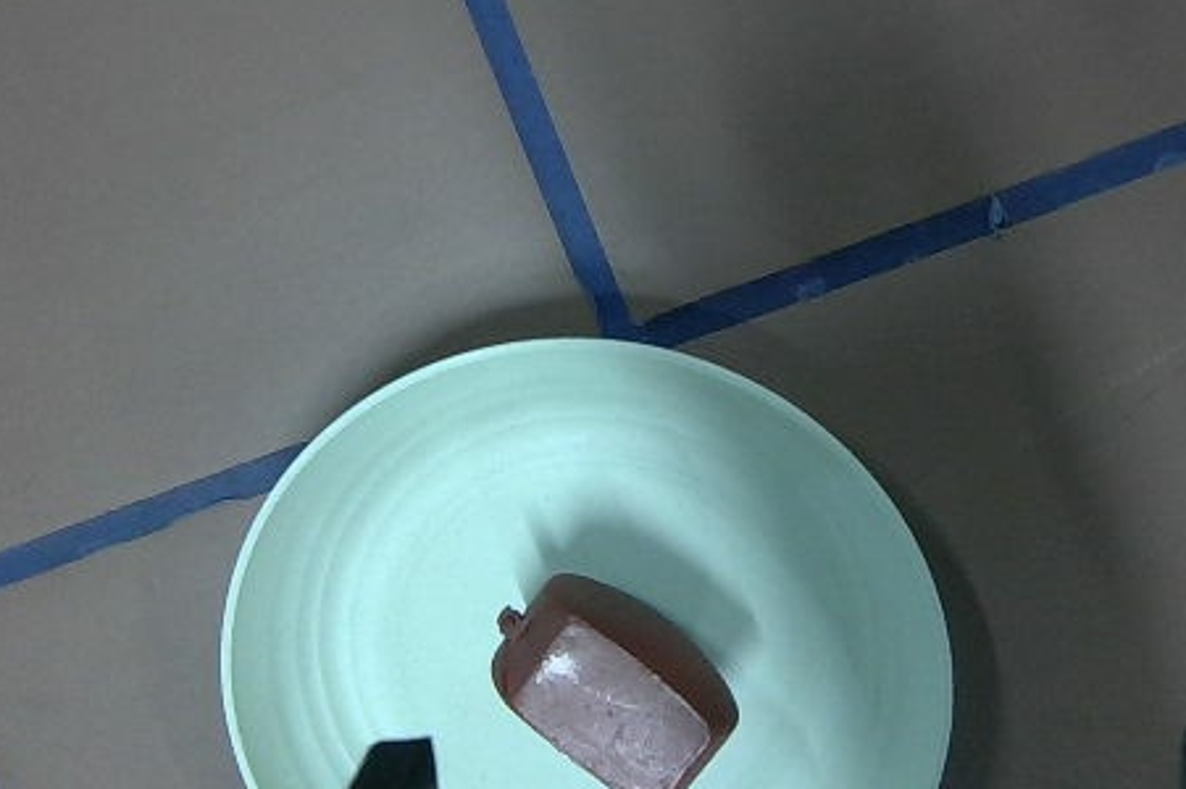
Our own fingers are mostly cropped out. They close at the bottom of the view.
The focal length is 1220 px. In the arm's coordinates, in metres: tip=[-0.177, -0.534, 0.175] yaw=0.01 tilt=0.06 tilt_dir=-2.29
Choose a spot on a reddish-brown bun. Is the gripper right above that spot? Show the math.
Reddish-brown bun: pixel (616, 690)
Going straight down, the gripper lands at: (784, 450)
Offset right in the image ≈ -0.044 m
Offset up in the image ≈ -0.055 m
Image right, in the arm's axes = (cos(yaw), sin(yaw)) = (cos(0.01), sin(0.01)) = (1.000, 0.010)
Image up, in the arm's axes = (-sin(yaw), cos(yaw)) = (-0.010, 1.000)
Move = offset right × image right + offset up × image up = -0.044 × (1.000, 0.010) + (-0.055) × (-0.010, 1.000) = (-0.043, -0.055) m
New position = tip + move = (-0.177, -0.534) + (-0.043, -0.055) = (-0.220, -0.589) m
Length of the move = √((-0.043)² + (-0.055)²) = 0.070 m
Lined up (within 0.02 m)? 0.070 ≥ 0.02, so no
